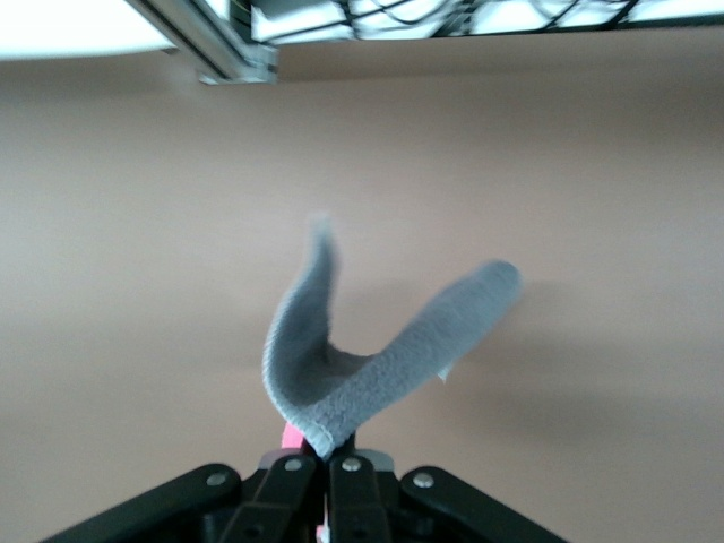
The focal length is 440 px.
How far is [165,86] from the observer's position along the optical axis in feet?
1.659

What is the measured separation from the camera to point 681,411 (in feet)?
1.372

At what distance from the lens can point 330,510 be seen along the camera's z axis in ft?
0.310

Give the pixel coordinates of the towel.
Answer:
(362, 361)

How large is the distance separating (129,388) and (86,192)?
0.783ft

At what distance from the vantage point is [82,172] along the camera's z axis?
1.709ft

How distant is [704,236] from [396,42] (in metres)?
0.366

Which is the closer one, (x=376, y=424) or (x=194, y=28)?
(x=194, y=28)

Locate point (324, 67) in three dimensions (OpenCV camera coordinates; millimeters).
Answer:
(-45, -226, 477)

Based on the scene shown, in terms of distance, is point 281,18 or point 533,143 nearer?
point 533,143

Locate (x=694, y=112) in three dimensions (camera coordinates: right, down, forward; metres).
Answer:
(0.320, -0.156, 0.422)

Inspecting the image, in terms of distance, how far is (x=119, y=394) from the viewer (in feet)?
1.671

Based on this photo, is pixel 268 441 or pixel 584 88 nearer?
pixel 584 88

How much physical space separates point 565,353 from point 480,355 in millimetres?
83

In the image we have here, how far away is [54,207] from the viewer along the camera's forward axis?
52.6 cm

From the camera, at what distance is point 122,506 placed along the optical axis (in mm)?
99

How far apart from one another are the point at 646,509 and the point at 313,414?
1.466 ft

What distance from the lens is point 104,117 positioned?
0.517 m
